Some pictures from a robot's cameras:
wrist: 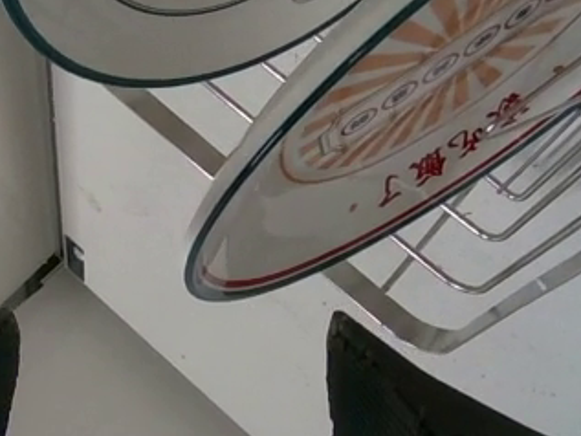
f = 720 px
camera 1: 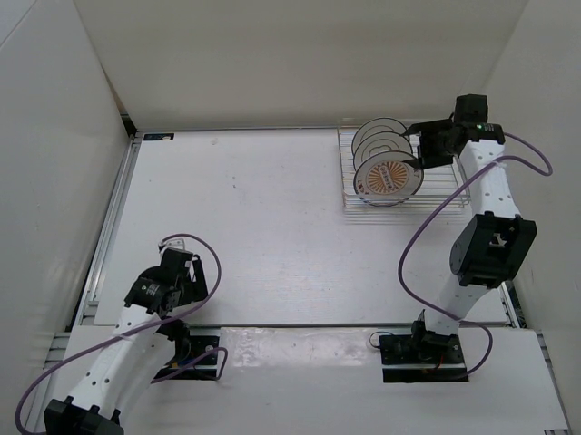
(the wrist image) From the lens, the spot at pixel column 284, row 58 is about 0.411m away.
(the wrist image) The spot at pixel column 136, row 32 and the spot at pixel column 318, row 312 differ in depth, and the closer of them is the spot at pixel column 136, row 32.
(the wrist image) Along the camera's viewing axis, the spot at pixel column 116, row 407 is 0.999m out.
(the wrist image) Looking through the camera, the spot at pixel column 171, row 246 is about 0.699m away.
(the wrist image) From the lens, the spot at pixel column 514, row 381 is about 0.489m away.
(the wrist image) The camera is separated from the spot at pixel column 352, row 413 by 0.121m.
